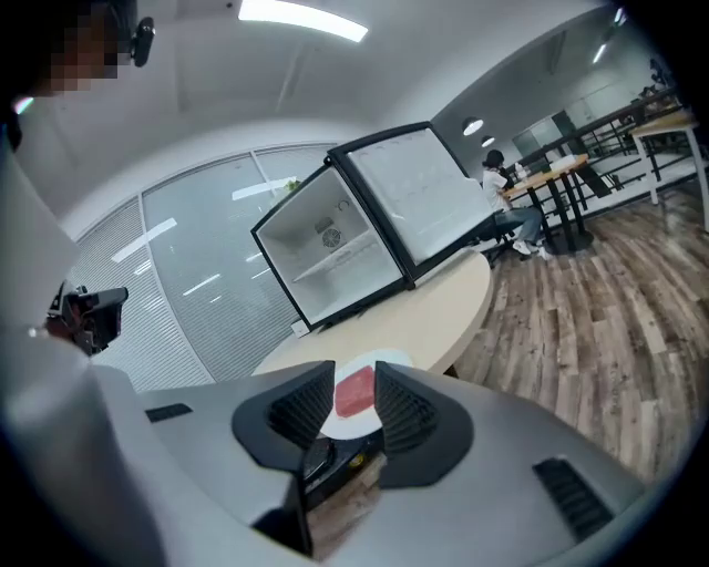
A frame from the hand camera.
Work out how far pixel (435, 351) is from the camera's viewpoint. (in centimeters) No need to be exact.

21 centimeters

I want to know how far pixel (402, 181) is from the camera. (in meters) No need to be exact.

0.44 meters

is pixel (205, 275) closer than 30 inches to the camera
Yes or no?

No

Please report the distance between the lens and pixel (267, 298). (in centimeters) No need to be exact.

113 centimeters

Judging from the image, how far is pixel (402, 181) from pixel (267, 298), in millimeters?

1119 millimeters

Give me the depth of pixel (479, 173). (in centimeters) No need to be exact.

242 centimeters

